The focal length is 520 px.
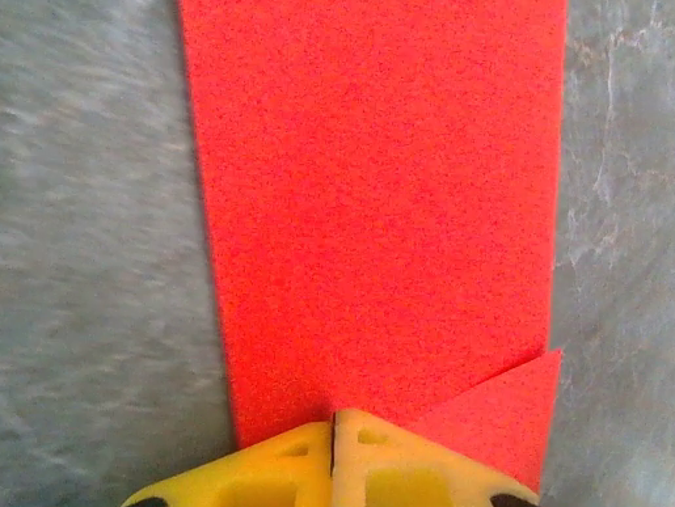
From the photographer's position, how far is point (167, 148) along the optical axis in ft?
0.220

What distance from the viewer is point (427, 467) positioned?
71mm

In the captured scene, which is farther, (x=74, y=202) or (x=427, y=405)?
(x=427, y=405)

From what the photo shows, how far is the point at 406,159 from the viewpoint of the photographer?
96mm

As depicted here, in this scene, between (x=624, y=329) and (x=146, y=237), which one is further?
(x=624, y=329)

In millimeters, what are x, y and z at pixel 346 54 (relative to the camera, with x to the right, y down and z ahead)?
(1, -32, 83)

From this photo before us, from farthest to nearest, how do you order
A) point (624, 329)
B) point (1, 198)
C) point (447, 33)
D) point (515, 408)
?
1. point (624, 329)
2. point (515, 408)
3. point (447, 33)
4. point (1, 198)

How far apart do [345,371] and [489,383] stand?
0.051 m

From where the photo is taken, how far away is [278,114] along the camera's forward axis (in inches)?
2.98

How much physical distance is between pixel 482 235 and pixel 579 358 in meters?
0.080

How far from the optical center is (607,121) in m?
0.158

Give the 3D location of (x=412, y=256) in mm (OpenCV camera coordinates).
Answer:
(14, 0, 101)

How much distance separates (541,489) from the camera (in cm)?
16.5

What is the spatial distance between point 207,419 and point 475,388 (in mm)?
71

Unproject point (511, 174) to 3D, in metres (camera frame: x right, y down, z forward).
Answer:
(0.041, -0.018, 0.121)

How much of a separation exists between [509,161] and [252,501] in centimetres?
9.0

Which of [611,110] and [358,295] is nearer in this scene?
[358,295]

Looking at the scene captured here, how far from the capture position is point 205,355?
0.075 meters

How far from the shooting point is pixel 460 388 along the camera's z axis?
0.120 meters

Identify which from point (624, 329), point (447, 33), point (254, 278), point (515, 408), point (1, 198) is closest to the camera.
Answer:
point (1, 198)

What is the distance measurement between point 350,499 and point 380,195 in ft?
0.166

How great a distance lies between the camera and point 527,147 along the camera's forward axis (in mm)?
124
